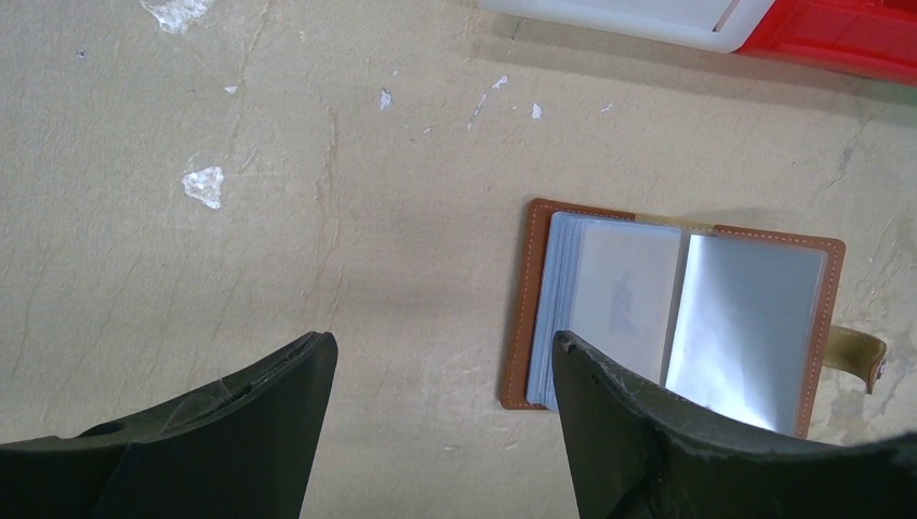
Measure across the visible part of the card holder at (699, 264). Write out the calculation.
Physical size ≈ 17.1 cm
Edges: (517, 302), (884, 352)
Apparent size = √((884 − 517)² + (352 − 302)²) = 370 px
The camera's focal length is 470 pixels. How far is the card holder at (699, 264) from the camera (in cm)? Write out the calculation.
Depth = focal length × physical size / apparent size = 470 × 17.1 / 370 = 21.7 cm
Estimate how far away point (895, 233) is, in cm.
27.4
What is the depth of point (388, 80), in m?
0.206
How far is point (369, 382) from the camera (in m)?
0.218
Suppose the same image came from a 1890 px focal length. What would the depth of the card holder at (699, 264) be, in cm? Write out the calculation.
Depth = focal length × physical size / apparent size = 1890 × 17.1 / 370 = 87.3 cm
